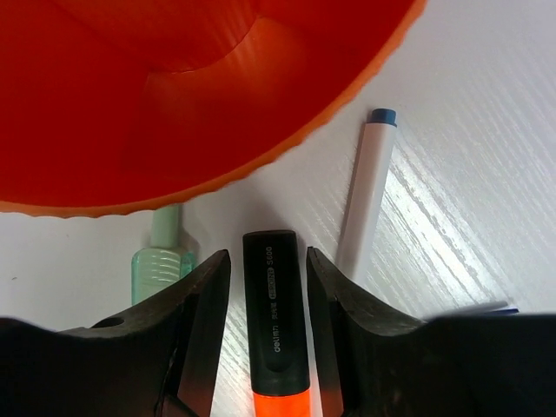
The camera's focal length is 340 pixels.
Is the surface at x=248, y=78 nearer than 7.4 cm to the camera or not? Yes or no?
No.
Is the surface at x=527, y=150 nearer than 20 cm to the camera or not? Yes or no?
Yes.
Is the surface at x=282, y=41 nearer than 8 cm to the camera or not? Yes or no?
No.
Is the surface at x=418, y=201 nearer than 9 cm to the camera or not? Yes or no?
No.
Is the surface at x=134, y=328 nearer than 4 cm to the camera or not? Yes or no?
No.
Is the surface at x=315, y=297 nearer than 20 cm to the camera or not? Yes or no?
Yes.
